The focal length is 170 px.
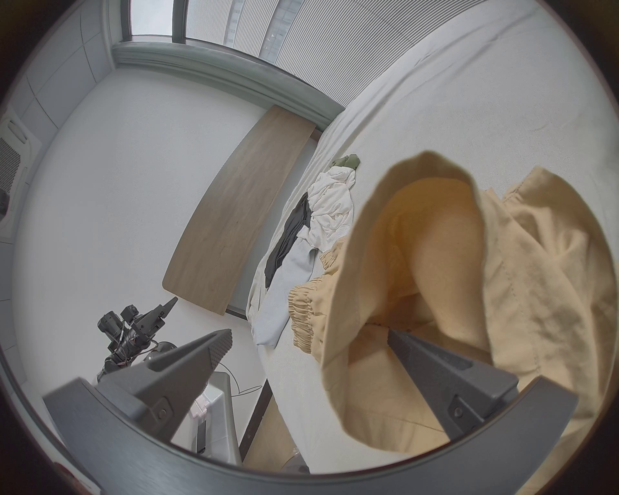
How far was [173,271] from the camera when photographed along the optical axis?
0.752 metres

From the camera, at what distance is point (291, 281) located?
413mm

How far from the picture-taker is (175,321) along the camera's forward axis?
2.449 feet

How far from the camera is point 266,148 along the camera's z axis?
1009 millimetres

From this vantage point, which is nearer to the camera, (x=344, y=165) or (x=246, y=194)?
(x=344, y=165)

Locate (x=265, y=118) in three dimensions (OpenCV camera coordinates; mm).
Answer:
(-324, -971, 1030)

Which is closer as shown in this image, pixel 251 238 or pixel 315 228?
pixel 315 228

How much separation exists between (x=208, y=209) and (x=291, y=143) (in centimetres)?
73.1

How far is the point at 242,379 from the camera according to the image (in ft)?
2.849

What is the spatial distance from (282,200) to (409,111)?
2.947ft

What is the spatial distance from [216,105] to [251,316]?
1.539m

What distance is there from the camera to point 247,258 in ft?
2.977

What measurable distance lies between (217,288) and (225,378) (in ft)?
1.864

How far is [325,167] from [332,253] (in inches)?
19.76

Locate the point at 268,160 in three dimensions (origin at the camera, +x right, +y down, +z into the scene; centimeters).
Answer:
(-26.5, -57.6, 100.9)

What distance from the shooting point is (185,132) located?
2.792 feet

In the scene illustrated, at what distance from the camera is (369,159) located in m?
0.352

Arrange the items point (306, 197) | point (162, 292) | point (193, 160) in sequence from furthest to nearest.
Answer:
point (193, 160) → point (162, 292) → point (306, 197)

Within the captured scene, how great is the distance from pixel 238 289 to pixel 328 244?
29.29 inches

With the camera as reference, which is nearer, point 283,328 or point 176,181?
point 283,328

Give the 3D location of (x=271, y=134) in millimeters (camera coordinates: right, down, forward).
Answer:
(-268, -806, 1033)

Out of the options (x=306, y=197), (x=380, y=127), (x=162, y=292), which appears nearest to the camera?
(x=380, y=127)

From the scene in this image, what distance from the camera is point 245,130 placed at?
104.3cm
